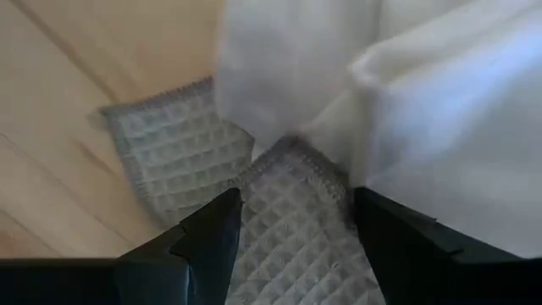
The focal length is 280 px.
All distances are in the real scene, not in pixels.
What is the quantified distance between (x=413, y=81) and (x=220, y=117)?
0.08 meters

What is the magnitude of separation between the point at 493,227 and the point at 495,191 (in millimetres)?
16

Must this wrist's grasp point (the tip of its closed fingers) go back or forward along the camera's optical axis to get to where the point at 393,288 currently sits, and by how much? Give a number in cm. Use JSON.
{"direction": "back", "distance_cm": 2.9}

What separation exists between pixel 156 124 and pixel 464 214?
0.14 m

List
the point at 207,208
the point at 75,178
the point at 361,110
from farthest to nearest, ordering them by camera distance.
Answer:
the point at 75,178
the point at 361,110
the point at 207,208

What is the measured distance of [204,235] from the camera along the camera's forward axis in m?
0.07

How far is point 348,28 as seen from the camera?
106mm

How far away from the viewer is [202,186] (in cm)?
12.5

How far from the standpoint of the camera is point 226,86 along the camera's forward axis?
11.4 centimetres

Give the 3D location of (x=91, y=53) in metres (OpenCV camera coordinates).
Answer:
(-0.077, -0.042, 0.113)

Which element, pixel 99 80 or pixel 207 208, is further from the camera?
pixel 99 80

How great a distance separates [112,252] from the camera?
0.13m

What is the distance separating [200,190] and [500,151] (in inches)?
5.01

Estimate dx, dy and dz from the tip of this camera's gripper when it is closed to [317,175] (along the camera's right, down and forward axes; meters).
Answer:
(0.007, -0.009, 0.003)

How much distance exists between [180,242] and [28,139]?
110mm

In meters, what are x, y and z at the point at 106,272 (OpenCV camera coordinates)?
(-0.022, 0.015, 0.035)

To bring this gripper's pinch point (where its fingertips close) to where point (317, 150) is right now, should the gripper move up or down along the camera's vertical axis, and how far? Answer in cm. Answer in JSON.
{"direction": "up", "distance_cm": 2.0}

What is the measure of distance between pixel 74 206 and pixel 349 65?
140mm

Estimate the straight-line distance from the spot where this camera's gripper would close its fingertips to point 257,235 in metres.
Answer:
0.02

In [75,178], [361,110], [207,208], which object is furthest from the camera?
[75,178]

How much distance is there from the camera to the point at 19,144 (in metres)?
0.12

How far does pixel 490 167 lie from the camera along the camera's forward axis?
0.11 m

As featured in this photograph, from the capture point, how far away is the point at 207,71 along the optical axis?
11.3cm

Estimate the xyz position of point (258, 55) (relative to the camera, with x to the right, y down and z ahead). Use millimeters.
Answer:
(-6, -40, 112)

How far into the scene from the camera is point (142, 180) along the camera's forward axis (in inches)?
4.93

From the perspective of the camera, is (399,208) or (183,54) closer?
(399,208)

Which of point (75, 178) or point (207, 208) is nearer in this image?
point (207, 208)
